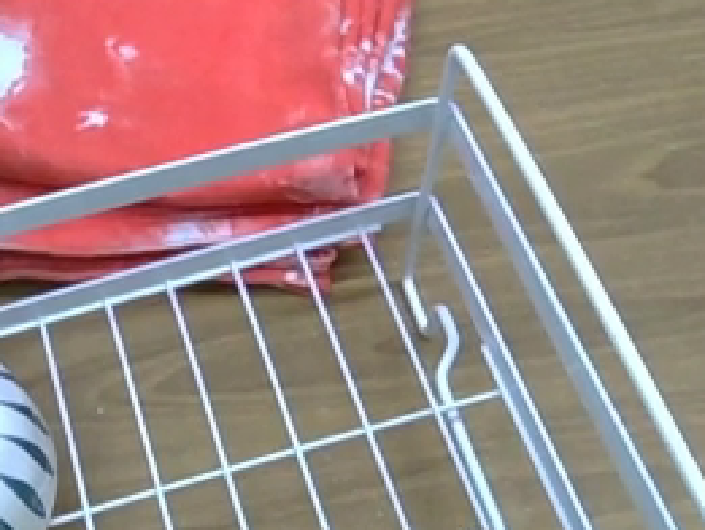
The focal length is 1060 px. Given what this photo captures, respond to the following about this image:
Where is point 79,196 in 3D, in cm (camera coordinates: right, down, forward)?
(-9.3, -2.4, 35.9)

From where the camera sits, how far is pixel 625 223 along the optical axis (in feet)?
1.658

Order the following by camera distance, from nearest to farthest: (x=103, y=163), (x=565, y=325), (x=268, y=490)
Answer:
(x=565, y=325) < (x=268, y=490) < (x=103, y=163)

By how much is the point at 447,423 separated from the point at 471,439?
0.039 feet

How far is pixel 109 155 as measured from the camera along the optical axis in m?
0.449

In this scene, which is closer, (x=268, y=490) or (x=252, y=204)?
(x=268, y=490)

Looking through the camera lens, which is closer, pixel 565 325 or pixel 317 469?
pixel 565 325

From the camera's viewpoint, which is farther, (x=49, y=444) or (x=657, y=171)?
(x=657, y=171)

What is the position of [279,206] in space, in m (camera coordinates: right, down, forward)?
(-0.032, -0.024, 0.459)

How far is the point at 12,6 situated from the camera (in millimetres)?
490

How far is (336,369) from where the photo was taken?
450 mm

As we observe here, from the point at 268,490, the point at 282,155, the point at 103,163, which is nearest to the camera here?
the point at 282,155

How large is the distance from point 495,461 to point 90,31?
0.268 m

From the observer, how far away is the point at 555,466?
0.369 m

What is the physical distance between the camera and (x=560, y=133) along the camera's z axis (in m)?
0.535

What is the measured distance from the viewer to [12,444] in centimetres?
32.9

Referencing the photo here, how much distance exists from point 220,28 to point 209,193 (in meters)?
0.105

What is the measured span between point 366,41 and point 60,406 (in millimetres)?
223

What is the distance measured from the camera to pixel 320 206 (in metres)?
0.457

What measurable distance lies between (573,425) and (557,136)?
0.506 ft

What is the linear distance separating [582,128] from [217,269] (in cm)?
21.0

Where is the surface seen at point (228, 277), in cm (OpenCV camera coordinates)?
(-5.4, 0.5, 46.2)

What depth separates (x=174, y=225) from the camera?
1.488 ft
